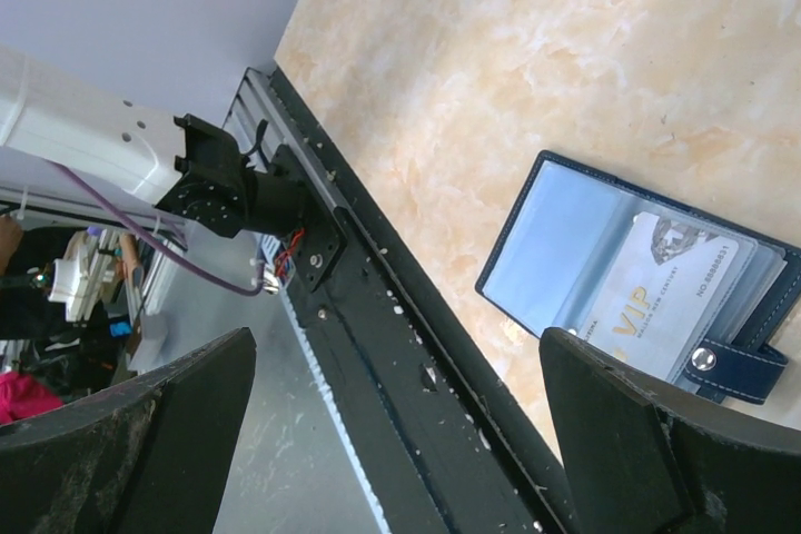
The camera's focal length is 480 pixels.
how far is the thin card from the camera along each axis (x right, y down, z forward)? give three numbers in meters.
(0.127, -0.007, 0.229)
